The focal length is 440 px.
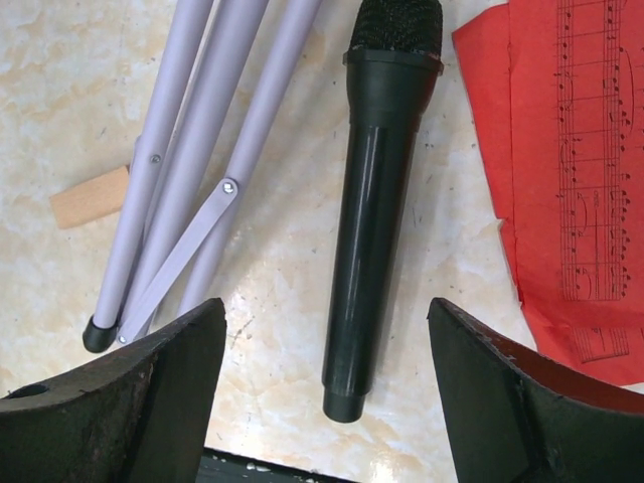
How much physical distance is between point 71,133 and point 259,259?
171 millimetres

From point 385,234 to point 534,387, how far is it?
0.500 feet

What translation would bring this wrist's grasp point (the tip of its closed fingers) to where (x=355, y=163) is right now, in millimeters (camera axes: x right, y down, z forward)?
(15, -60, 69)

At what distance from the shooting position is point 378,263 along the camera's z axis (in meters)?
0.227

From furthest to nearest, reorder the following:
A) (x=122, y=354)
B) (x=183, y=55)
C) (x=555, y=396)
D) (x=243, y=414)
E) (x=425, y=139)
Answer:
(x=243, y=414) > (x=425, y=139) > (x=183, y=55) > (x=122, y=354) > (x=555, y=396)

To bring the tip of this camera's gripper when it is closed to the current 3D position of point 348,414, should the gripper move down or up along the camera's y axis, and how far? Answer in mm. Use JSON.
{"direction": "down", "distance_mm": 81}

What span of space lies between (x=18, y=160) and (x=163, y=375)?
0.333 metres

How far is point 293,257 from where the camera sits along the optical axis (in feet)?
0.919

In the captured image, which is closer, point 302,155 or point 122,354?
point 122,354

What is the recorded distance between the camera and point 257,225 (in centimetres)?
28.5

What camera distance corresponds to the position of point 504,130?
227 mm

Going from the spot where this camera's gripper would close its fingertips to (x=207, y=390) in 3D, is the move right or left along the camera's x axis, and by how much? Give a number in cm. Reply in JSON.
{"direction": "left", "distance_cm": 3.5}

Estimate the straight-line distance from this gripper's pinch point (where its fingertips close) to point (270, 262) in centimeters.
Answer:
14.2

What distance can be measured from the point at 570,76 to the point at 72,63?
319 millimetres

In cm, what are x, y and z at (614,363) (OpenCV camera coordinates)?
(15.6, 6.5, 22.4)

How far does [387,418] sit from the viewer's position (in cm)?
27.6

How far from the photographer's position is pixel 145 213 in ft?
0.785

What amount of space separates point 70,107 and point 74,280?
0.426 ft

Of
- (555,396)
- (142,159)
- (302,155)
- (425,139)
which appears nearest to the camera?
(555,396)

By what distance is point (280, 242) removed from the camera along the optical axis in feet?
0.923

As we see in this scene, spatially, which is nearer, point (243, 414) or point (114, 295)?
point (114, 295)

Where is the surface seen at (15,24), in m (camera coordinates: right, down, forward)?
(-0.223, -0.158, 0.323)

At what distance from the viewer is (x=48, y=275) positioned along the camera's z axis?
35.1cm

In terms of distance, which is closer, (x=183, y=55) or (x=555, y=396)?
(x=555, y=396)

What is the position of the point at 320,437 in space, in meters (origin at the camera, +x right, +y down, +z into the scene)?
(-0.001, 0.133, 0.294)

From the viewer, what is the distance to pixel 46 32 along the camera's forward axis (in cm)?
31.5

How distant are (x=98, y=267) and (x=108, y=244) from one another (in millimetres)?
21
